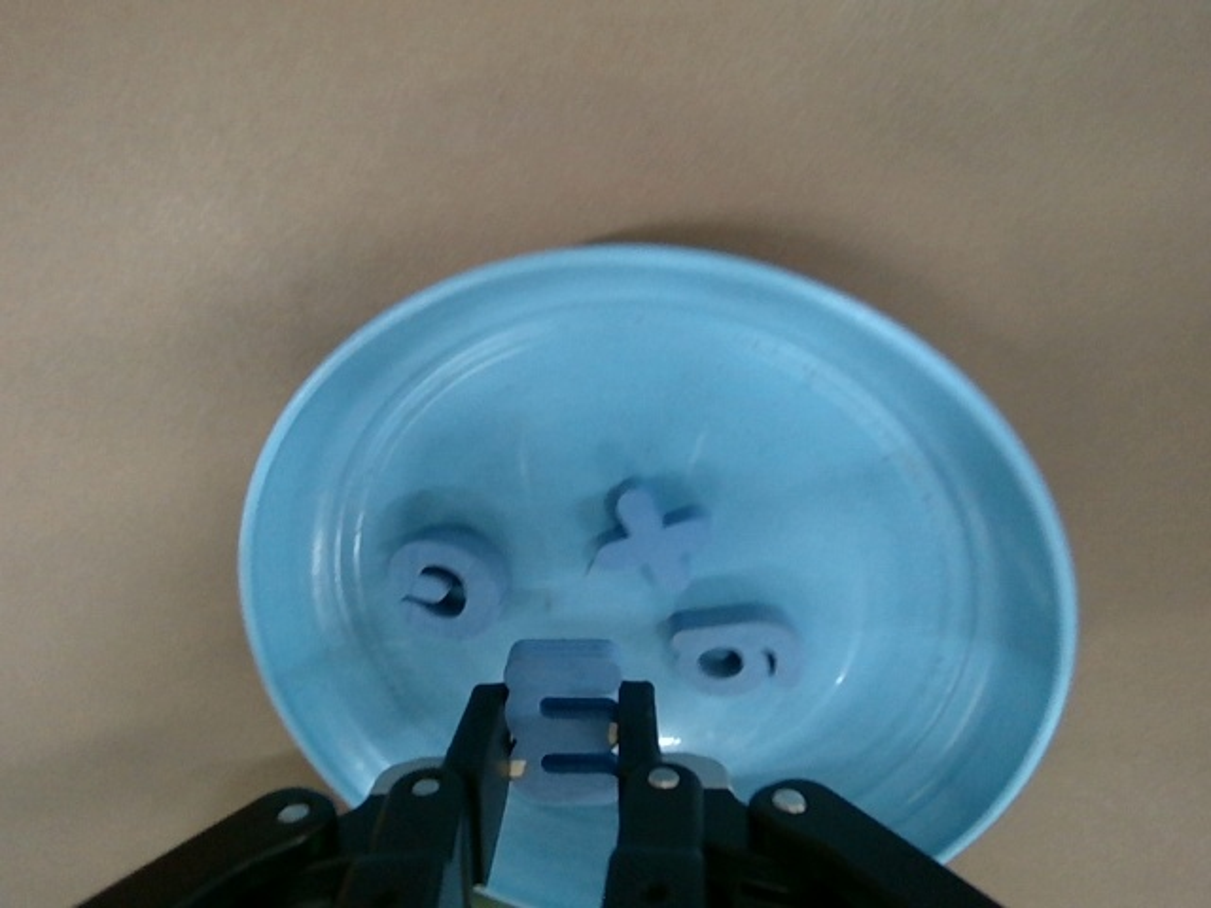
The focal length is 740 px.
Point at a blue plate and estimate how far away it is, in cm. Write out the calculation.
Position in the image: (880, 509)
Opposite edges: (248, 499), (1071, 578)
Span in pixels = sqrt((1071 - 248)^2 + (578 - 499)^2) = 827 px
Physical span ≈ 18.0 cm
Distance = focal length * physical span / span in pixels = 740 * 18.0 / 827 = 16.1 cm
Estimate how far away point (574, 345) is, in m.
0.165
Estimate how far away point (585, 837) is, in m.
0.228
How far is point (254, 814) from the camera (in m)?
0.108
